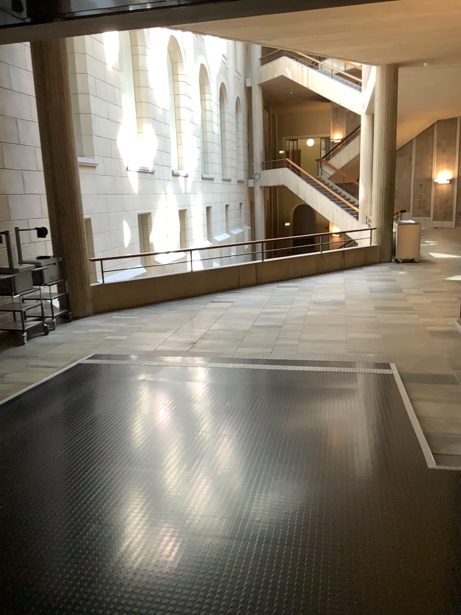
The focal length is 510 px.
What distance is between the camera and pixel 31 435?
12.3ft

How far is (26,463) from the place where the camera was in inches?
132

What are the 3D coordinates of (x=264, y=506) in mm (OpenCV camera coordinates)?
(189, 1125, 2785)

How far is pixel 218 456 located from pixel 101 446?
2.72 feet

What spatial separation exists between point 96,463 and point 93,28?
9.30 feet

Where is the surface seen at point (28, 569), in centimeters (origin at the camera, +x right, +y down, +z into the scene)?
(-91, 121, 231)

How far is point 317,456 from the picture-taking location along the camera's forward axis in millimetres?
3373

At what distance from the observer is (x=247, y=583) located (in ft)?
7.21

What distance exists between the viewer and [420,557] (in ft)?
7.70

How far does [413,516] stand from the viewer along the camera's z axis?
266 centimetres

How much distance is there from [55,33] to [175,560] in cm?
317

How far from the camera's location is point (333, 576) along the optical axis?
222 centimetres

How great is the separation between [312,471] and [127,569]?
1317 mm

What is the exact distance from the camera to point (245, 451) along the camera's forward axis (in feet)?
11.4

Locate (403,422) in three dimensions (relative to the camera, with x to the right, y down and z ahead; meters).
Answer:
(1.34, 0.94, 3.92)

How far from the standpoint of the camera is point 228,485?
3037mm
